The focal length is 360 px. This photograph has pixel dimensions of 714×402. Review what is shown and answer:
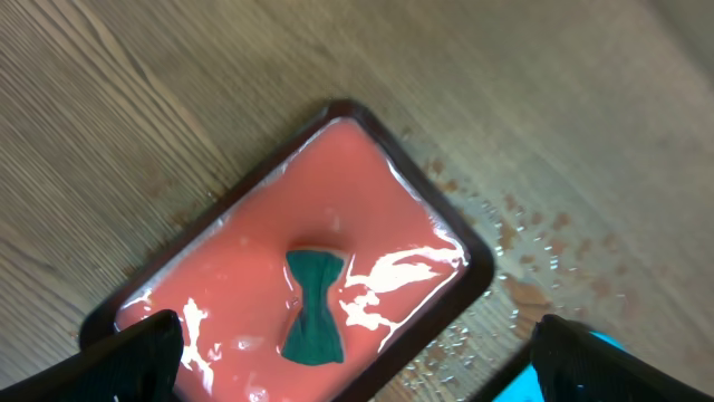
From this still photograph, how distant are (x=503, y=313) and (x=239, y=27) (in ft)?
1.103

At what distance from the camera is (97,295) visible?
0.291 metres

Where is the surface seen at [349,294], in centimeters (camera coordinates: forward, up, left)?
(30.4, -7.7, 0.7)

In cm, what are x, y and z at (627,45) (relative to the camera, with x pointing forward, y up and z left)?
(33.2, 14.5, -25.0)

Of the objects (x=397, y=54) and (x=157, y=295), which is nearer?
(x=157, y=295)

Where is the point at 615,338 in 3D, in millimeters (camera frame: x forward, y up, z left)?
(333, -127, -239)

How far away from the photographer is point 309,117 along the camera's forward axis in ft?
1.001

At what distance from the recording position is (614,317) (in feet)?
1.092

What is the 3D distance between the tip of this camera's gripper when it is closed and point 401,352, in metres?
0.220

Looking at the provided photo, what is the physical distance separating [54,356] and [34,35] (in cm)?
25.6

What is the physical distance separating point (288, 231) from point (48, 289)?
0.645 feet

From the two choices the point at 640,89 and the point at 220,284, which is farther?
the point at 640,89

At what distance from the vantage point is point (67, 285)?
288 mm

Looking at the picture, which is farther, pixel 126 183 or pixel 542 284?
pixel 542 284

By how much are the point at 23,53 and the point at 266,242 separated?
0.792ft

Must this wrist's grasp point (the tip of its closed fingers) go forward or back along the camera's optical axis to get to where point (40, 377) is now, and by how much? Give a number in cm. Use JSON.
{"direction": "back", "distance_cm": 3.6}

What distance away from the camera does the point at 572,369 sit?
0.259ft

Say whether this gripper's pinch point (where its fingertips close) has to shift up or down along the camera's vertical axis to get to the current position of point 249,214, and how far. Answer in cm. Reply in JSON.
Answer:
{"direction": "up", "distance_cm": 2.3}

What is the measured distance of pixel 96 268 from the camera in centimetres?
29.1

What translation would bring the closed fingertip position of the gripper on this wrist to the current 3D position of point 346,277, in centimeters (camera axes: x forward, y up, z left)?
(20.8, -2.9, 0.9)

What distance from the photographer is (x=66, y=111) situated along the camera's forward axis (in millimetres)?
287

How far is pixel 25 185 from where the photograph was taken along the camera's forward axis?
0.933 ft

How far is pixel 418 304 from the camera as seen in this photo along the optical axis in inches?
12.16

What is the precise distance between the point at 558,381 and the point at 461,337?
253 millimetres

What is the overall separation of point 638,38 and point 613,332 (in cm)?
27.3
